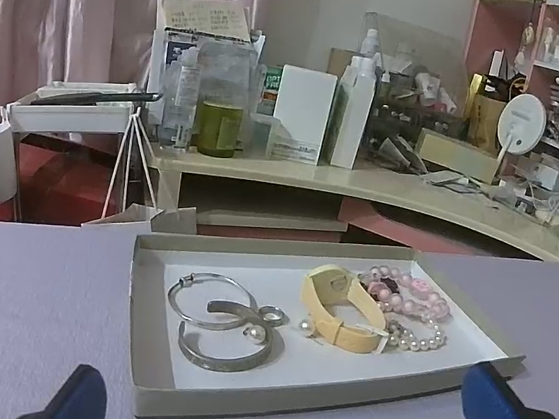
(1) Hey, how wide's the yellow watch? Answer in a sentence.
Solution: The estimated width of the yellow watch is 0.074 meters.
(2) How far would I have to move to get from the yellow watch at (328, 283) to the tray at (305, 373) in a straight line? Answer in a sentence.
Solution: The yellow watch at (328, 283) and the tray at (305, 373) are 0.092 meters apart.
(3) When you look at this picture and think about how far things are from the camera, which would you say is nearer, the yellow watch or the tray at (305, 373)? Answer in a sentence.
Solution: The nearer to the camera, of the yellow watch and the tray at (305, 373), is the tray.
